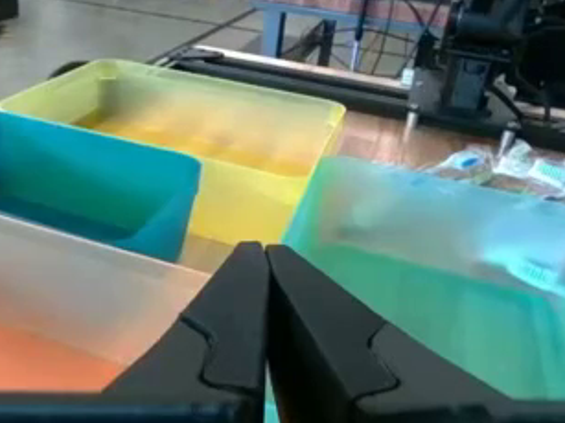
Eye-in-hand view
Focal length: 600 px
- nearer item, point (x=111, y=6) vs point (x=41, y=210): Point (x=41, y=210).
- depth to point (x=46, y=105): 520 mm.
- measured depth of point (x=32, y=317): 335 mm.
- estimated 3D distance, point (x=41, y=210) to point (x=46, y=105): 117 mm.
